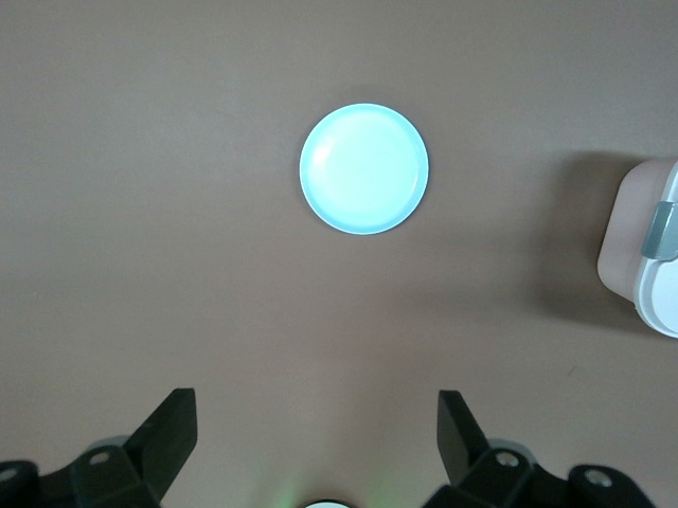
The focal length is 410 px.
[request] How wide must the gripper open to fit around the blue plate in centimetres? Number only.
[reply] 18.5
